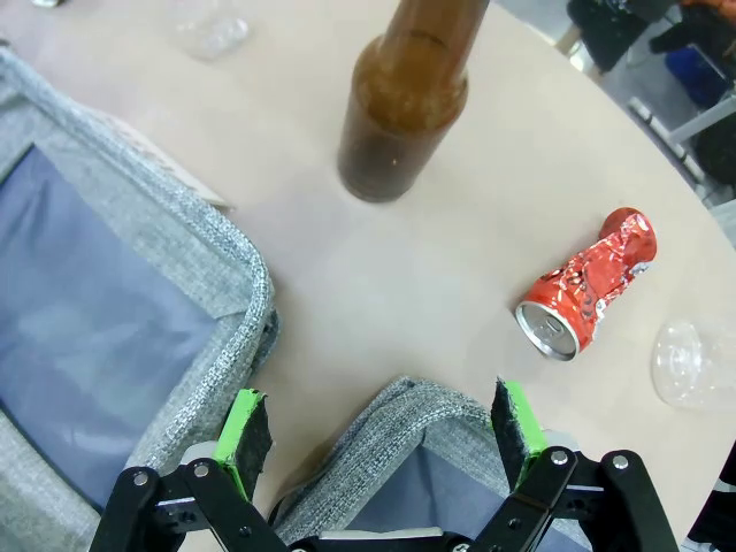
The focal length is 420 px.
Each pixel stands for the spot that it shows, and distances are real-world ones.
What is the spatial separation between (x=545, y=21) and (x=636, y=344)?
1.441m

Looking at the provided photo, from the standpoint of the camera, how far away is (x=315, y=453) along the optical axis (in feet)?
0.809

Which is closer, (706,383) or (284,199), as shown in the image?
(284,199)

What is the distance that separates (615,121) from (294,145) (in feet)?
0.951

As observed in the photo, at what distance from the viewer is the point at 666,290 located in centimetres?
30.2

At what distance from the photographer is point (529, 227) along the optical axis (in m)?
0.288

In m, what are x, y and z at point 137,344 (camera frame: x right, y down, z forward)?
(-0.146, 0.039, 0.234)

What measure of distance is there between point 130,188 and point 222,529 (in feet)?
0.749

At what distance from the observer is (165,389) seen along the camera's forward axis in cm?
23.3

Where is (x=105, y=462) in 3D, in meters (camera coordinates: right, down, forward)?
(-0.174, 0.119, 0.218)

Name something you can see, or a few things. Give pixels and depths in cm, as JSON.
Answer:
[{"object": "red can", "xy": [587, 289], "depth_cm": 24.4}, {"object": "standing brown bottle", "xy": [403, 115], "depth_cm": 16.2}]

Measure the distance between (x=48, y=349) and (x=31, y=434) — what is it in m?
0.066

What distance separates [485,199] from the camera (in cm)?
28.5

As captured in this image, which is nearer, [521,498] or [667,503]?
[521,498]

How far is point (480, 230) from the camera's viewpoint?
0.923 ft

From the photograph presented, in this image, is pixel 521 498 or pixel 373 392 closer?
pixel 521 498

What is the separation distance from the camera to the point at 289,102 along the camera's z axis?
0.274 m

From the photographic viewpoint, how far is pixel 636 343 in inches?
11.44
